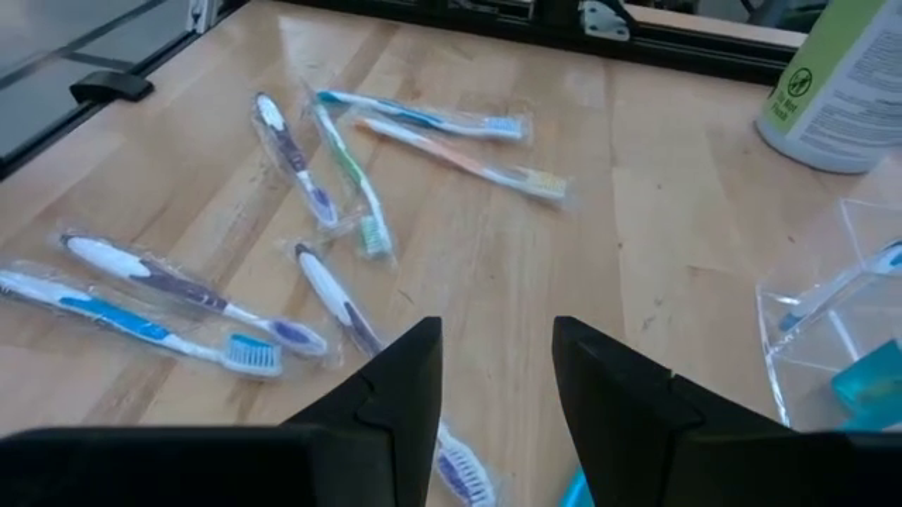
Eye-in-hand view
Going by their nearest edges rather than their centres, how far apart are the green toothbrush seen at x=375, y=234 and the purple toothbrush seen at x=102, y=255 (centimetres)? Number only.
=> 6.8
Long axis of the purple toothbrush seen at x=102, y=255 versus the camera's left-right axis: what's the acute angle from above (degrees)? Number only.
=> 22
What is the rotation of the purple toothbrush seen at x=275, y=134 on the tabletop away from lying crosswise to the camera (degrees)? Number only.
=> 60
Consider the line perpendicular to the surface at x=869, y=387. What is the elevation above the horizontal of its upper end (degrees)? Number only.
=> 2
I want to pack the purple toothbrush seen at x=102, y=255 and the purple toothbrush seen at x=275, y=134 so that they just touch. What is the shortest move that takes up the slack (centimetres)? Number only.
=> 7.8
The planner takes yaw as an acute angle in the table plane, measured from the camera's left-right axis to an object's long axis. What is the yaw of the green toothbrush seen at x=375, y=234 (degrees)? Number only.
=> 68
